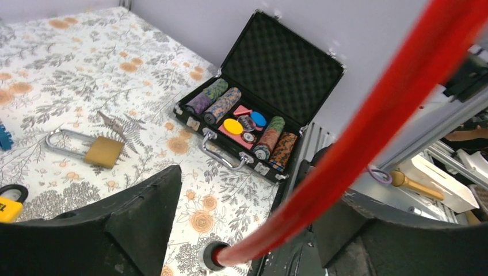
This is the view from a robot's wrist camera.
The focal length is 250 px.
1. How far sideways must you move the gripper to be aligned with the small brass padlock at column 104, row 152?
Something like 0.241 m left.
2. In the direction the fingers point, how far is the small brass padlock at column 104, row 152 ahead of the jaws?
Still 0.175 m.
